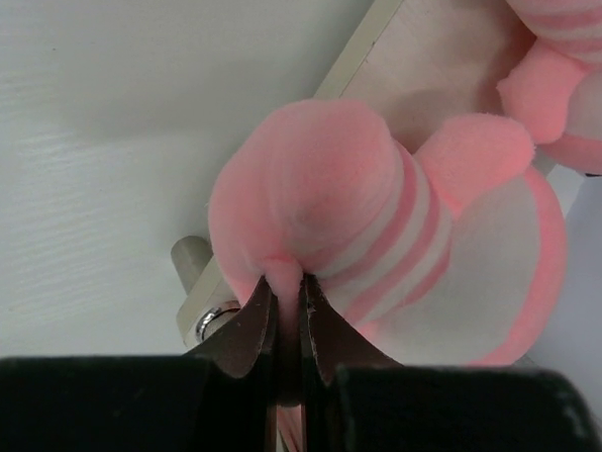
### Along the viewing direction, how far away is point (214,351)?
7.8 cm.

### How far back from the lens is the pink toy at (352,224)?
13.1 cm.

### Depth-wise, which is further back, point (276,1) or point (382,333)?
Point (276,1).

### In this picture, how far from the camera is point (449,236)?
15.8 cm.

